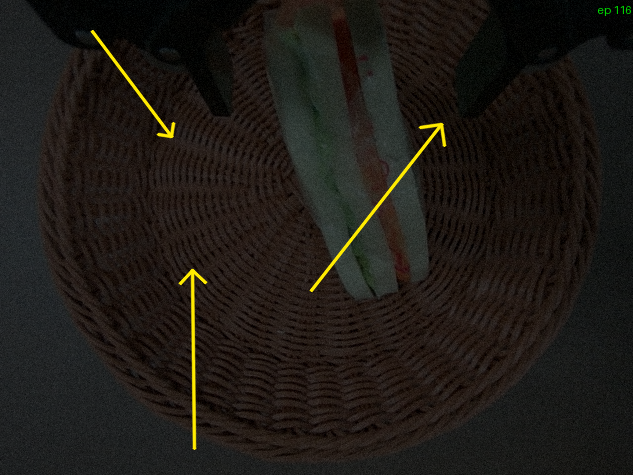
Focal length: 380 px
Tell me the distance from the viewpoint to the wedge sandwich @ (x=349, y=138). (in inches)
It's roughly 6.0 inches from the lens.

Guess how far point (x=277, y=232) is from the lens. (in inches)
The depth is 9.3 inches.

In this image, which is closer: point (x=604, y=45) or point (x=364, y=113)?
I'd say point (x=364, y=113).

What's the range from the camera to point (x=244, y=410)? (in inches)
Around 7.7 inches.

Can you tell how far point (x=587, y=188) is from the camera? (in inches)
Close to 7.8 inches.

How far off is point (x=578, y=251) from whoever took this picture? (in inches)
The depth is 7.6 inches.

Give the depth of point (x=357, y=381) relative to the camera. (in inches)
About 8.6 inches from the camera.

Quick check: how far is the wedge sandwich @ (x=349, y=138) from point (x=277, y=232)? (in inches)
Straight line: 3.9 inches.

